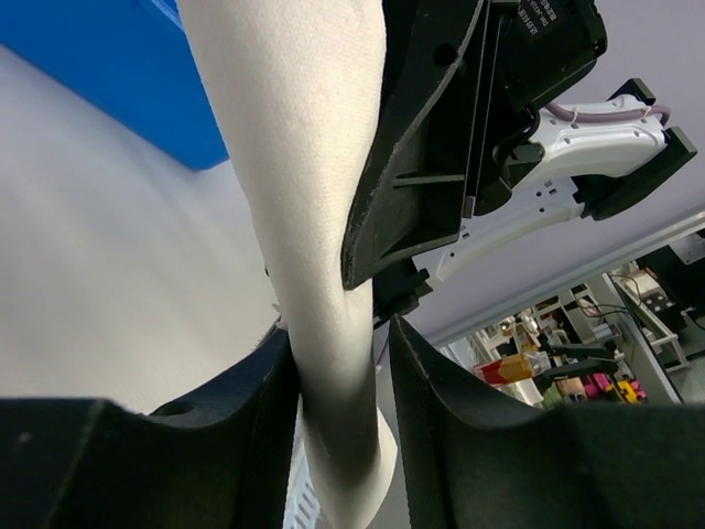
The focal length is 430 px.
Operator: Estimate how far the spot at pixel 521,58 lies from the spot at pixel 61,241 in the physical scene. A rough figure will do.
Robot: 0.31m.
Operator: Can you tell me whether the spot at pixel 114,256 or the spot at pixel 355,271 is closer to the camera?
Robot: The spot at pixel 355,271.
Operator: closer to camera: the spot at pixel 347,254 or the spot at pixel 119,382?
Robot: The spot at pixel 347,254.
